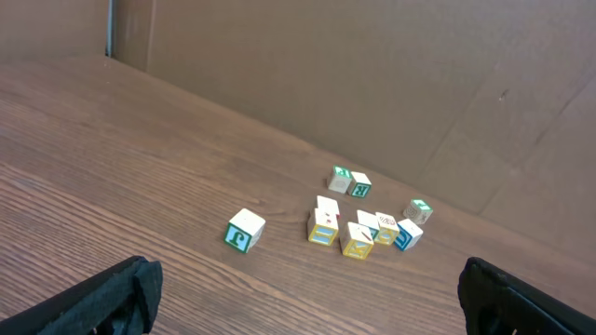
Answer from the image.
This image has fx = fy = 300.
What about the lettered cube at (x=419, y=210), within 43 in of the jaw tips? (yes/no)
Yes.
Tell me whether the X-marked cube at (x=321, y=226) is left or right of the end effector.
Right.
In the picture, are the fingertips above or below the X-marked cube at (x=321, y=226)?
Below.
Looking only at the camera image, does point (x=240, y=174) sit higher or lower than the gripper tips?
Higher.
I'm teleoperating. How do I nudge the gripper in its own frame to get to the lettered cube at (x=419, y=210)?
Right by 7.6 in, down by 8.0 in, forward by 13.3 in.
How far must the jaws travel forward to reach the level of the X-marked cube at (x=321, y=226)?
8.8 in.
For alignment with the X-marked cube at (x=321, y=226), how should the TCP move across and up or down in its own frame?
Right by 1.1 in, down by 5.9 in.
